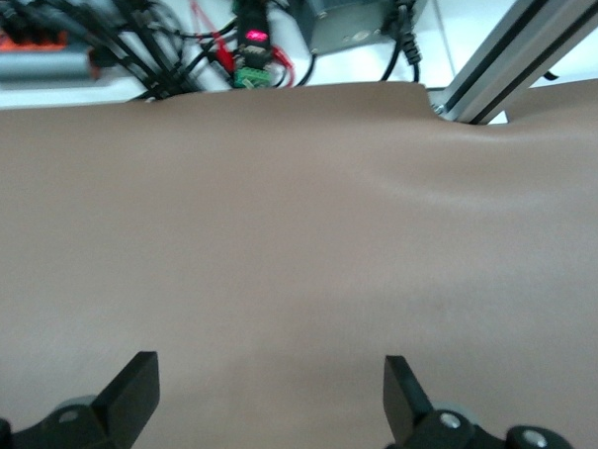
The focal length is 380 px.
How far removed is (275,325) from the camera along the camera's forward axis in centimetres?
30.7

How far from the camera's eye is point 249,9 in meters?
0.379

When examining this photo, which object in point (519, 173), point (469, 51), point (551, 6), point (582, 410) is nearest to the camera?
point (551, 6)

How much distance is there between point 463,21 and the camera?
16.40 inches

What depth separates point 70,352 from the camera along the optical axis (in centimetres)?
28.4

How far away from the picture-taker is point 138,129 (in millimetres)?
339

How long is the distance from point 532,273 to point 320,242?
0.636ft

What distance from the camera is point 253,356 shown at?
29.8 cm

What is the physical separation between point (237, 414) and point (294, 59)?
0.336 m

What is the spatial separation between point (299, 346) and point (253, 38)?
286 mm

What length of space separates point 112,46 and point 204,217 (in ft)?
0.582

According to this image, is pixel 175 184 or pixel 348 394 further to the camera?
pixel 175 184

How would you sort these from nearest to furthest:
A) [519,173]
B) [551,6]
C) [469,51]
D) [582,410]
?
[551,6], [582,410], [519,173], [469,51]

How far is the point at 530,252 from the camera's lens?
349 millimetres

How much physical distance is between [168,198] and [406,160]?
8.58 inches

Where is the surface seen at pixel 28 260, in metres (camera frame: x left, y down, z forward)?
(0.215, 0.029, 0.299)

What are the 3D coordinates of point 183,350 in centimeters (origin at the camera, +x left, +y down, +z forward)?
(9.0, 9.8, 29.4)

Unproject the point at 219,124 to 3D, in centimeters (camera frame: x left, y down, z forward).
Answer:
(7.2, -9.1, 34.9)

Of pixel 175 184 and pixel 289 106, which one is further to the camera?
pixel 289 106

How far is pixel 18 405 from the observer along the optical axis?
10.65 inches

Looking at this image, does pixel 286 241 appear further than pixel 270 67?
No

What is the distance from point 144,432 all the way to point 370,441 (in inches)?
6.68

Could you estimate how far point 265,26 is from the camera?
376mm
